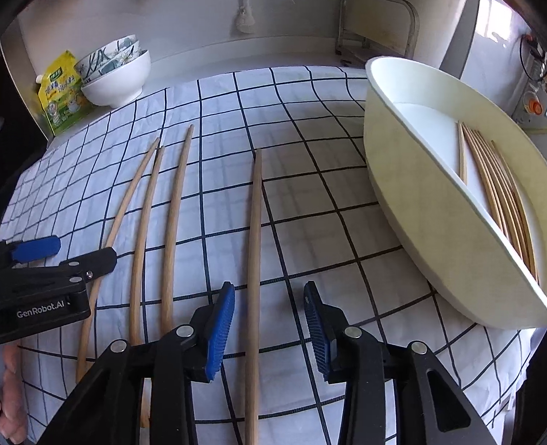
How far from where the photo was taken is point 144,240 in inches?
5.69

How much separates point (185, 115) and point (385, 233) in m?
0.244

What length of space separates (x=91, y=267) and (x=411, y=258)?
0.208m

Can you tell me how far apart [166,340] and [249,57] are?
47.8 cm

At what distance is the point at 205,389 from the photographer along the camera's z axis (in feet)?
0.311

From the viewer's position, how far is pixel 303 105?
0.235 m

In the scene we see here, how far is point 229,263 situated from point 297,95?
0.727 feet

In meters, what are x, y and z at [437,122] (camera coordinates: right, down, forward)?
(0.194, -0.122, 0.192)

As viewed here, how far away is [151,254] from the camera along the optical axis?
0.461ft

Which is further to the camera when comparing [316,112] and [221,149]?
[316,112]

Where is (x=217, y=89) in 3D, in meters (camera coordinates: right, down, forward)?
(-0.069, -0.171, 0.242)

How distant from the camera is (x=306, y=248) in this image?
0.141 m

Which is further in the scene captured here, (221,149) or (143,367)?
(221,149)

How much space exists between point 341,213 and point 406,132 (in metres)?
0.081

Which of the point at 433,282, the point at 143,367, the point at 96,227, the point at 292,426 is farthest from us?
the point at 96,227

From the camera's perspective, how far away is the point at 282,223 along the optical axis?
0.151 metres

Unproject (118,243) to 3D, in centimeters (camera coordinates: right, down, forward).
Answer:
(-12.1, 1.4, 14.5)

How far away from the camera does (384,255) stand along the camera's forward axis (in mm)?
136

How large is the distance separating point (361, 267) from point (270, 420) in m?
0.107

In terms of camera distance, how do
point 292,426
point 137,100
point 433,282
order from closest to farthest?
point 292,426
point 433,282
point 137,100

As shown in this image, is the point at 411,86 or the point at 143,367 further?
the point at 411,86

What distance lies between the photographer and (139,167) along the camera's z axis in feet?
0.611

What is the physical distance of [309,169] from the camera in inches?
7.02
